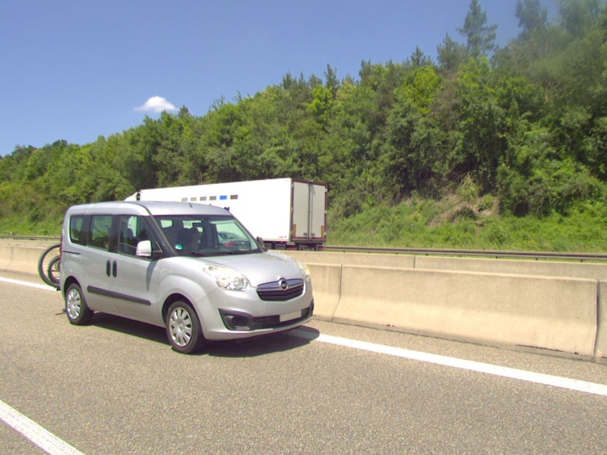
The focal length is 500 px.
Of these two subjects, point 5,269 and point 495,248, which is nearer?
point 5,269

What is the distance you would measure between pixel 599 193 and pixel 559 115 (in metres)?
5.74

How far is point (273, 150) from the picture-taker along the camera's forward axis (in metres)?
48.4

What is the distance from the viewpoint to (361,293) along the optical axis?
24.0 feet

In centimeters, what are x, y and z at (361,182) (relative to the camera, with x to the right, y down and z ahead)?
(497, -379, 4317)

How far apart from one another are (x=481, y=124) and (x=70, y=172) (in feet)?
218

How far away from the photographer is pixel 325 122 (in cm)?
5088

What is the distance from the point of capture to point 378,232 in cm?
3817

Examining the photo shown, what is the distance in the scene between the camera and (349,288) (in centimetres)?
750

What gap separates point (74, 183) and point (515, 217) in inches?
2718

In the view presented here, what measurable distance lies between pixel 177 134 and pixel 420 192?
120ft

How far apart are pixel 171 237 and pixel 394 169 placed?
34.6 meters

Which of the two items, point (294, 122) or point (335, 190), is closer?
point (335, 190)

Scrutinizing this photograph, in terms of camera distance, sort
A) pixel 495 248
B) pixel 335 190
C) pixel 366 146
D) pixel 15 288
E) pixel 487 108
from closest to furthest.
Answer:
pixel 15 288
pixel 335 190
pixel 495 248
pixel 487 108
pixel 366 146

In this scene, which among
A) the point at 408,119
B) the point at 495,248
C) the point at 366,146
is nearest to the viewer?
the point at 495,248

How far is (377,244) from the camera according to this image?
35223 mm

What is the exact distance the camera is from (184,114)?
261ft

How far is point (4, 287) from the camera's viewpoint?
13.0m

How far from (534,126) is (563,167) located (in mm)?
4074

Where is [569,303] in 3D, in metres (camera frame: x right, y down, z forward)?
(2.91, 0.81, 5.47)

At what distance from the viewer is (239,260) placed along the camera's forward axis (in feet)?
21.2

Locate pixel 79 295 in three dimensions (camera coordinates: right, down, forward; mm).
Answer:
(-3282, 972, 7470)
